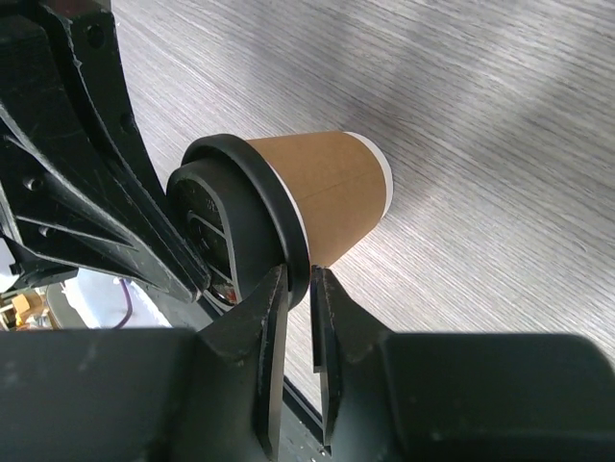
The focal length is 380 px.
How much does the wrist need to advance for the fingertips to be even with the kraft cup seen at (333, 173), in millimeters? 50 millimeters
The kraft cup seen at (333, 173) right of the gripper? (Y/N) Y
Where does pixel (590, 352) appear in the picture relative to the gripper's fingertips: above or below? below
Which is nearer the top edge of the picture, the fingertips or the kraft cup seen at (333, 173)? the kraft cup seen at (333, 173)
